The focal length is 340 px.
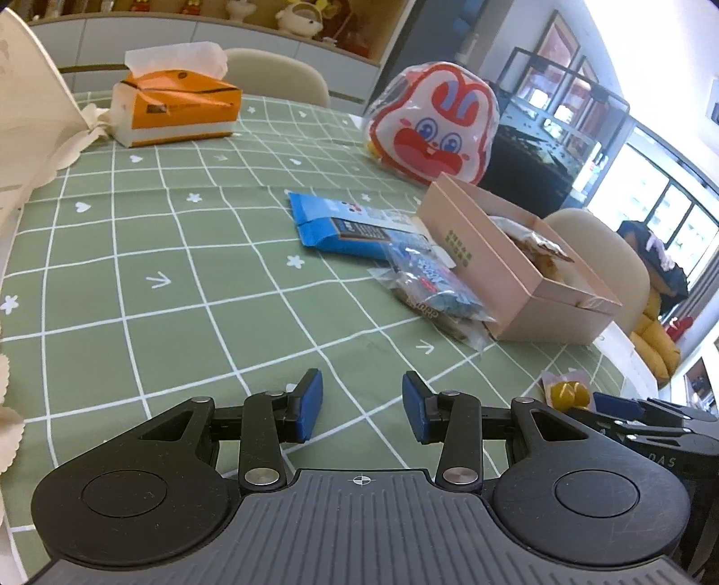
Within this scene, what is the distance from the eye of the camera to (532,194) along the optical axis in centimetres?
185.6

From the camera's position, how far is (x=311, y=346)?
0.613 feet

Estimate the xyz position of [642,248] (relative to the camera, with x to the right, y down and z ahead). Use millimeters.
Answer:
(1880, -326, 1641)

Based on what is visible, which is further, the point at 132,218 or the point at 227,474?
the point at 132,218

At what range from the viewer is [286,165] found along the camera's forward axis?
37.3 centimetres

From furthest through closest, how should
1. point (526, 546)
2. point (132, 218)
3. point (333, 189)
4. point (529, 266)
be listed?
point (333, 189), point (529, 266), point (132, 218), point (526, 546)

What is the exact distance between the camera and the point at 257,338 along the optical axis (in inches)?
6.92

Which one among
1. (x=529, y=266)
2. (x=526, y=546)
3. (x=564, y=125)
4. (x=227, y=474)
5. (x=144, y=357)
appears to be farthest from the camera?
(x=564, y=125)

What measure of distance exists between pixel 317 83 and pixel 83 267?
0.837m

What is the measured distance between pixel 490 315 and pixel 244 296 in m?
0.187

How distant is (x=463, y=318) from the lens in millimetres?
244

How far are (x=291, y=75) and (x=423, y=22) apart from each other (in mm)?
2493

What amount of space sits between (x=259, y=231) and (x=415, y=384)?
0.182 metres

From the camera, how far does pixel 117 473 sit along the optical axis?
0.164ft

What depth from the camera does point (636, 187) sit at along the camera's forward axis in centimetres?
292.3

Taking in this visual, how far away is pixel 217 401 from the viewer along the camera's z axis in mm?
138

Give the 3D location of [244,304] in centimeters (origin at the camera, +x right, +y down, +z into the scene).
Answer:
(-6.8, 0.4, 19.0)

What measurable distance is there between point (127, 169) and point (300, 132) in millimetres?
318

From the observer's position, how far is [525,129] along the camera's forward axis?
6.381ft

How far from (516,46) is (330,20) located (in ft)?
5.350

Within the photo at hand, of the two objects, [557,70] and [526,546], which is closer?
[526,546]

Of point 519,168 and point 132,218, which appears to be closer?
point 132,218

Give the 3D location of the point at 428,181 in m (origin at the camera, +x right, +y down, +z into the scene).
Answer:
(0.109, -0.186, 0.511)
